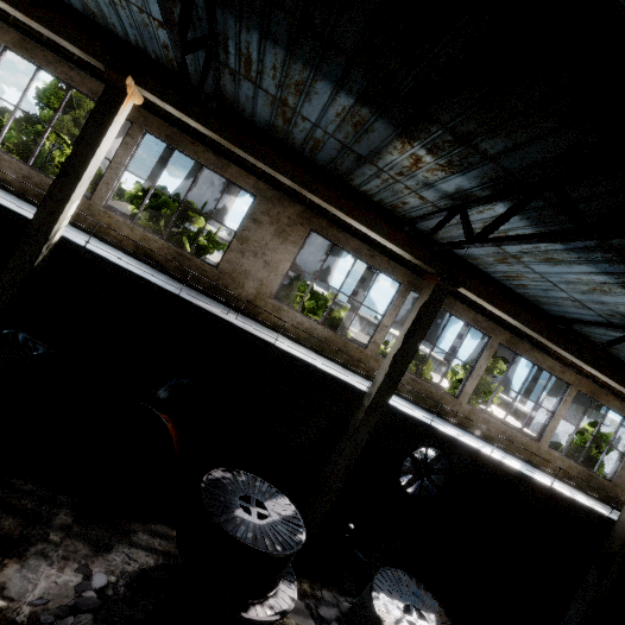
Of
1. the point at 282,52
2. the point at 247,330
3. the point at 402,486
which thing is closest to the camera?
the point at 282,52

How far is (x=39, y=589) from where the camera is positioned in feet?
18.1

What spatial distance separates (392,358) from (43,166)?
26.9m

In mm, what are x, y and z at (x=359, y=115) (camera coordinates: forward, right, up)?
(8252, 1023, 4341)

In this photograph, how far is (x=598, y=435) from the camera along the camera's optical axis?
36.8 m

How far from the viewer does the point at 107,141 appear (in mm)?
8379

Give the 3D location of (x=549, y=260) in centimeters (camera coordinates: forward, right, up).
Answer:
(1029, 638, 141)

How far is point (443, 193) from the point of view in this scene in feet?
31.7

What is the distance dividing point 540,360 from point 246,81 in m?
13.9

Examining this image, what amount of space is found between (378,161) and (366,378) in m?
7.18

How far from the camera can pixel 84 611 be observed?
17.6ft

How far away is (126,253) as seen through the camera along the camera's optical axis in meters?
11.4

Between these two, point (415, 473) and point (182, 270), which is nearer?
point (182, 270)

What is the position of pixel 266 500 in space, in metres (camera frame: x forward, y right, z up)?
(7.34, -0.88, -3.57)

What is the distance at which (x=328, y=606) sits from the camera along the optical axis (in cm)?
828

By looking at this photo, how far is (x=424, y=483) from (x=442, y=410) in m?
2.88

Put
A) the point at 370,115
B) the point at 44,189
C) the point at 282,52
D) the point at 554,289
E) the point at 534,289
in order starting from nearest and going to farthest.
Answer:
the point at 282,52
the point at 370,115
the point at 44,189
the point at 554,289
the point at 534,289

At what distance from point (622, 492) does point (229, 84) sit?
21248 mm

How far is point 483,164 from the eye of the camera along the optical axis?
7.68 m

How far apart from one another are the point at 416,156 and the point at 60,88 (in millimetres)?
27542

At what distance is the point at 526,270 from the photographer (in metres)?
11.7

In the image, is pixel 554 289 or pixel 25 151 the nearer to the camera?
pixel 554 289

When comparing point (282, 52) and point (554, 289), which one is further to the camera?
point (554, 289)
